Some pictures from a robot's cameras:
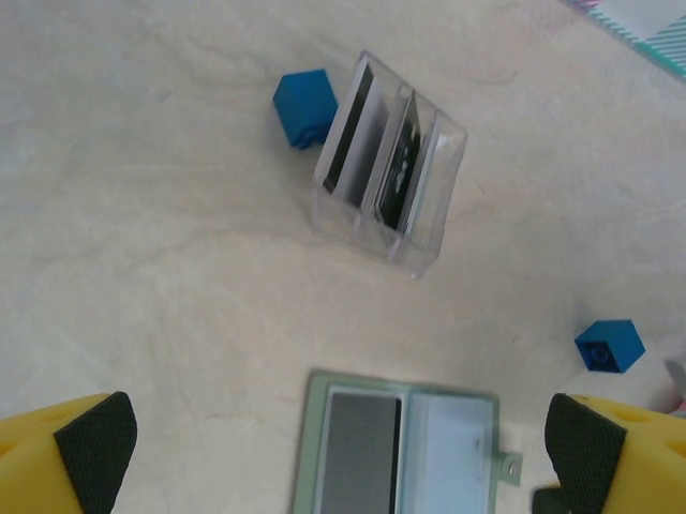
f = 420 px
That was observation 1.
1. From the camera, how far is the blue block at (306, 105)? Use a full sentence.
The camera is separated from the blue block at (306, 105) by 27.8 cm.
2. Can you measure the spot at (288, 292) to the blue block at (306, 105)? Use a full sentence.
The vector from the spot at (288, 292) to the blue block at (306, 105) has a length of 12.5 cm.
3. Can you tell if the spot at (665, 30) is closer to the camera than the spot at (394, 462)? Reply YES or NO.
NO
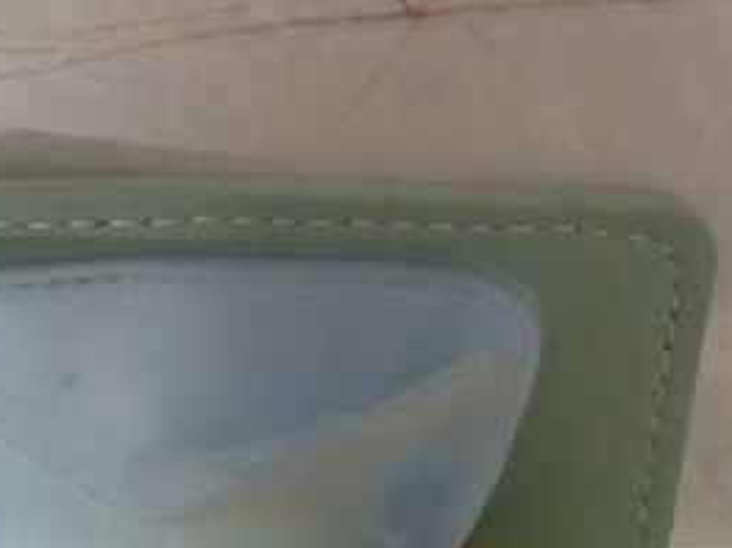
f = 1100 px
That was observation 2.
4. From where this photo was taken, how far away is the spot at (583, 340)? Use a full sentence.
From the viewpoint of this photo, the spot at (583, 340) is 8.9 cm away.
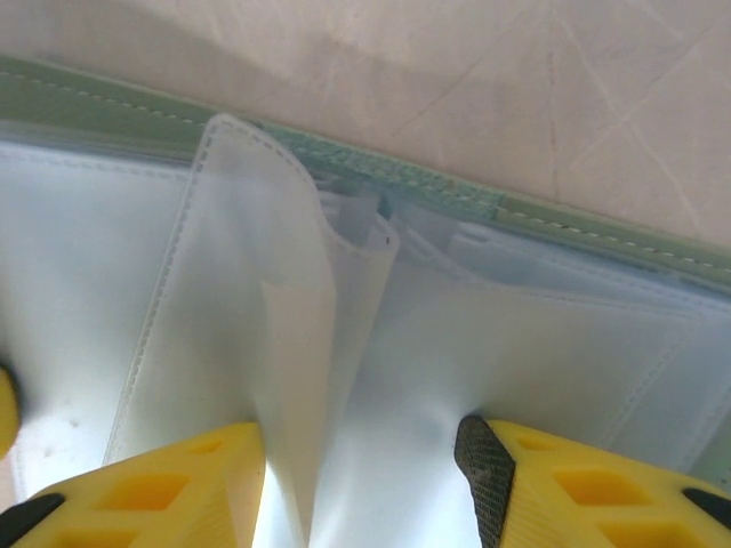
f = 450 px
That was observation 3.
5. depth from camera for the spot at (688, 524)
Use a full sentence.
The camera sees the spot at (688, 524) at a depth of 5.4 cm.
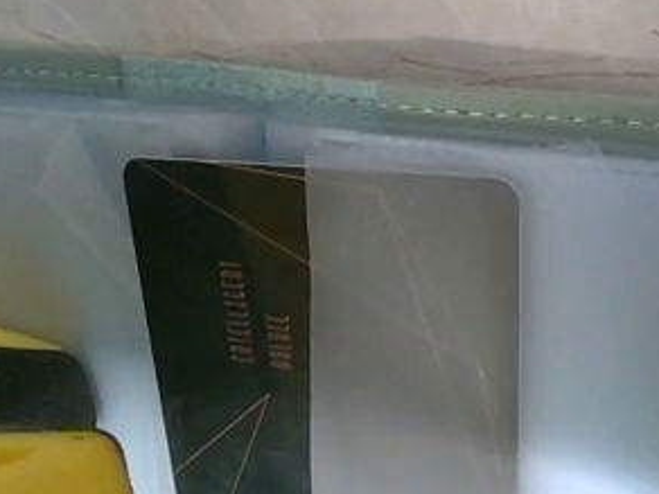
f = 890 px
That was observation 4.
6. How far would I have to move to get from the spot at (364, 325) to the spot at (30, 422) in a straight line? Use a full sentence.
The spot at (364, 325) and the spot at (30, 422) are 5.5 cm apart.
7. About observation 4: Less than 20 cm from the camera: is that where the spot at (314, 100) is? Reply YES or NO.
YES
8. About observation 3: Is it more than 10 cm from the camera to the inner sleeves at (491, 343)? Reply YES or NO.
NO
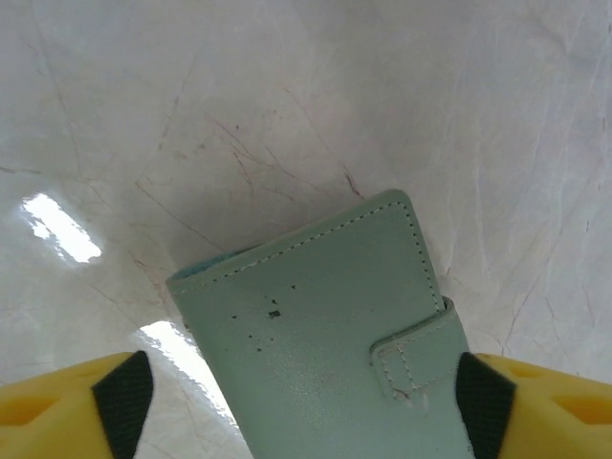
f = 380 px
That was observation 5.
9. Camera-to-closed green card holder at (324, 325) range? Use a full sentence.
The closed green card holder at (324, 325) lies at roughly 11.1 cm from the camera.
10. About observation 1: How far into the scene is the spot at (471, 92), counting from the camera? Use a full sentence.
Along the camera's viewing axis, the spot at (471, 92) is 38.0 cm out.
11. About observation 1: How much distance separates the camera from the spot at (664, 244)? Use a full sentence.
The depth of the spot at (664, 244) is 44.9 cm.
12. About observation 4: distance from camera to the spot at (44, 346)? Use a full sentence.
Looking through the camera, the spot at (44, 346) is about 14.5 cm away.
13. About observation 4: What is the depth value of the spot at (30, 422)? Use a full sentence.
The camera is separated from the spot at (30, 422) by 13.9 cm.
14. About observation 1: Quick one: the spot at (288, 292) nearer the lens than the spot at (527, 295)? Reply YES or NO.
YES
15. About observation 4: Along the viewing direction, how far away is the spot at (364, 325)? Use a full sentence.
Relative to the camera, the spot at (364, 325) sits at a depth of 12.1 cm.
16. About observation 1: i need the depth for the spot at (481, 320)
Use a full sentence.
The z-distance from the camera to the spot at (481, 320) is 34.1 cm.
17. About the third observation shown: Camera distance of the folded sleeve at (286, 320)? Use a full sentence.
The folded sleeve at (286, 320) appears at a camera distance of 8.3 cm.
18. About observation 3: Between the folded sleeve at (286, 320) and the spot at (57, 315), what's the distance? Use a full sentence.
Between the folded sleeve at (286, 320) and the spot at (57, 315), the distance is 5.3 cm.
